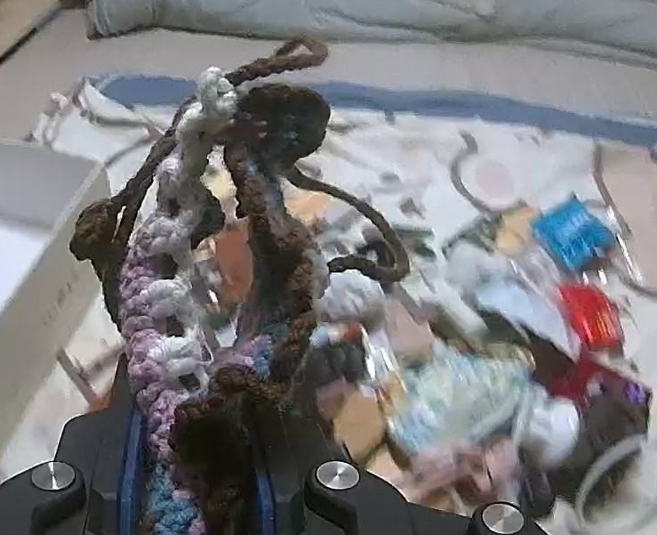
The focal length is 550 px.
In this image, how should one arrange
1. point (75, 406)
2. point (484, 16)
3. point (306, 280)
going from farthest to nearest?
1. point (484, 16)
2. point (75, 406)
3. point (306, 280)

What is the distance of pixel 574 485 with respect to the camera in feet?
1.09

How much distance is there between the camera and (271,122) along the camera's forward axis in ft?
0.36

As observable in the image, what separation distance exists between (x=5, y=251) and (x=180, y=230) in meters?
0.50

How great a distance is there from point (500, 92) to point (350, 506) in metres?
0.74

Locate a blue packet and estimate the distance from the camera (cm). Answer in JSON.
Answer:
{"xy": [572, 232], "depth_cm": 48.8}

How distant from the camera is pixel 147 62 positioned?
79.3 centimetres

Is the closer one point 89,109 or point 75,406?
point 75,406

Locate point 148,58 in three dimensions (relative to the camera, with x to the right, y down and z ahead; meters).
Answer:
(-0.279, -0.338, 0.803)

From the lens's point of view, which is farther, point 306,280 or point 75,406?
point 75,406

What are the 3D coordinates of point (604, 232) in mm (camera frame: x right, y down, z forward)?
(275, -28, 490)

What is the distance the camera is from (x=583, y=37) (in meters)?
0.78

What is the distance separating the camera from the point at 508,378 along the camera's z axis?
0.39 metres

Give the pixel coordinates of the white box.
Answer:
(7, 278)

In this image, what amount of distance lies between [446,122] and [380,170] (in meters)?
0.10

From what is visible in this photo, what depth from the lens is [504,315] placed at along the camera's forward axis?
414 millimetres

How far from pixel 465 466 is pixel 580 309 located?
18.0 centimetres

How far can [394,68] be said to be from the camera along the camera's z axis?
771mm

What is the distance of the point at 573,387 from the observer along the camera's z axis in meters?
0.37
